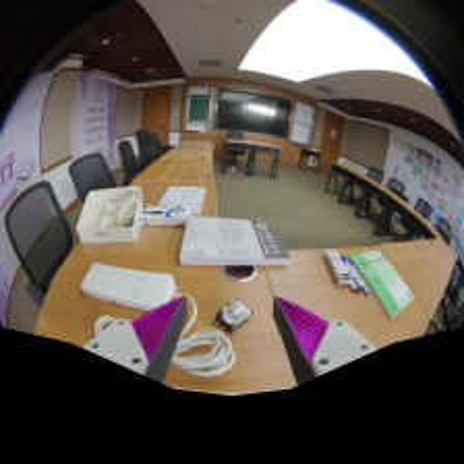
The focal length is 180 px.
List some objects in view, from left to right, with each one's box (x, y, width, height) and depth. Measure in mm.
- black office chair: [68, 153, 48, 50]; 981 mm
- white storage box: [77, 186, 66, 56]; 414 mm
- white power strip: [81, 263, 95, 48]; 316 mm
- black office chair: [118, 141, 21, 45]; 1517 mm
- black office chair: [135, 128, 27, 42]; 2109 mm
- black office chair: [151, 133, 23, 22]; 2601 mm
- thick white book: [157, 186, 48, 27]; 749 mm
- thick white book: [180, 218, 110, 47]; 483 mm
- large black television: [215, 89, 77, 50]; 4530 mm
- white power strip: [325, 249, 25, 35]; 466 mm
- black office chair: [354, 166, 29, 52]; 3299 mm

